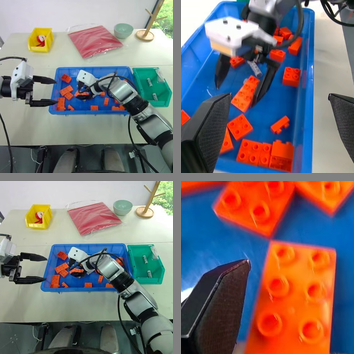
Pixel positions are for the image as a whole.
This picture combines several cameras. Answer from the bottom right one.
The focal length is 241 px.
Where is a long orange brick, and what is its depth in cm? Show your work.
Pixel: (288, 315)
Edge pixels: (253, 316), (331, 323)
Size in the image = sqrt((331 - 253)^2 + (323 - 316)^2) = 78 px
Physical size: about 3.3 cm
Distance = focal length * physical size / size in the image = 241 * 3.3 / 78 = 10.2 cm
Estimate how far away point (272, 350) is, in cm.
9.5
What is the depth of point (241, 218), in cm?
12.6
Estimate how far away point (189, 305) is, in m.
0.065
